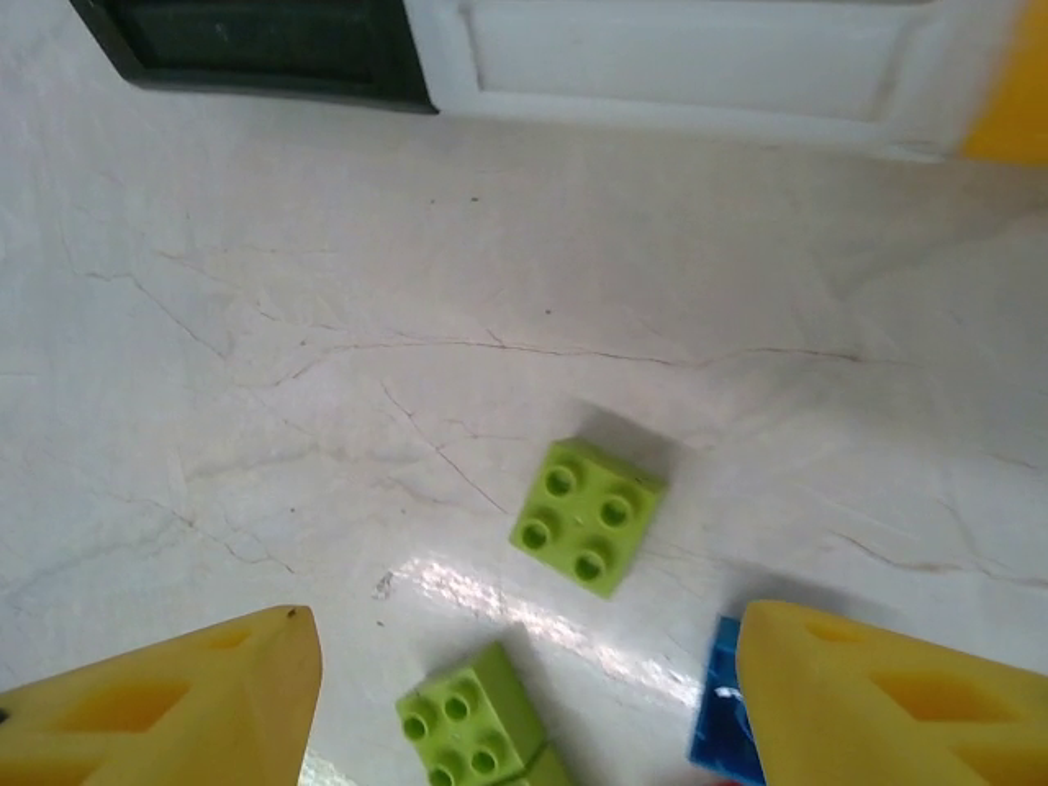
If y grows downward from the top of the photo, does the square lime brick @ (588, 514) have a smaller y than the blue brick @ (714, 727)? -> yes
Taking x to grow rightward, would the offset dx = x_object - x_centre for the blue brick @ (714, 727) be positive or negative? -> positive
